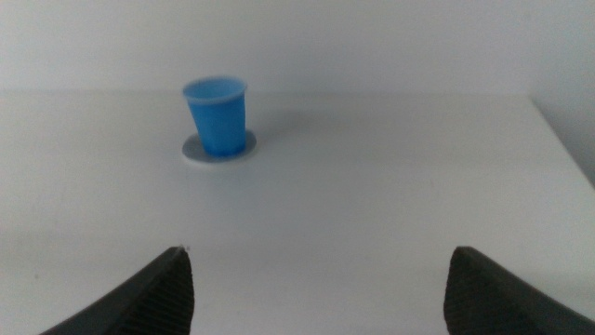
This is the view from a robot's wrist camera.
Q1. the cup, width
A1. About 5.6 centimeters

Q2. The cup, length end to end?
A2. About 9.3 centimeters

